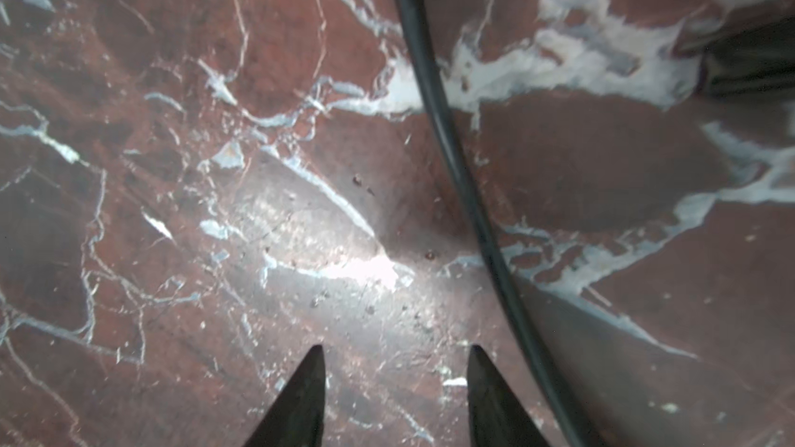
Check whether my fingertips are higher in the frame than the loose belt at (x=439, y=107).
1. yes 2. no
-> 2
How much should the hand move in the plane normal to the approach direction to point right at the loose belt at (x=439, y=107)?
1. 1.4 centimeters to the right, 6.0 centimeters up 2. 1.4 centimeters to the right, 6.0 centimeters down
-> 1
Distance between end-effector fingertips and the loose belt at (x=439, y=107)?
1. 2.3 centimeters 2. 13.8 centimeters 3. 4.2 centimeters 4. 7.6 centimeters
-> 4
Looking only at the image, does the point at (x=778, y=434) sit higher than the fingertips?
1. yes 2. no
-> 2
